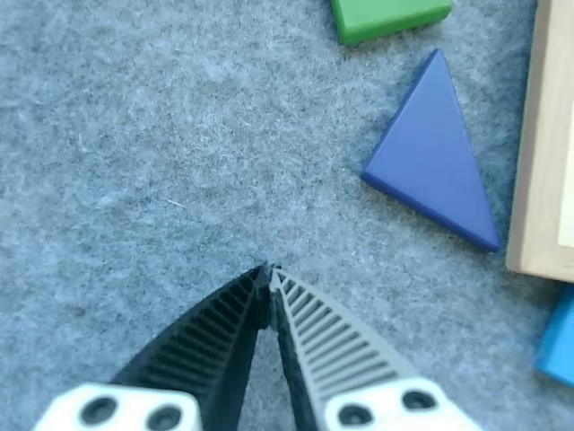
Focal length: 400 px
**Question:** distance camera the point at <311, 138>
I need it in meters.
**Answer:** 0.133 meters

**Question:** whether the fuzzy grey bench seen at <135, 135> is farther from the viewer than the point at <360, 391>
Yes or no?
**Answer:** Yes

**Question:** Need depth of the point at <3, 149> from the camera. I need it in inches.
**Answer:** 5.5 inches

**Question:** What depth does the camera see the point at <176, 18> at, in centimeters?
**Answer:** 13.8 centimeters

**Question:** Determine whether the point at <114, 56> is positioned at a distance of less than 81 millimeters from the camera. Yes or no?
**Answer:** No

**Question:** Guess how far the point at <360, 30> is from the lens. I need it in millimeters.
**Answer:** 127 millimeters

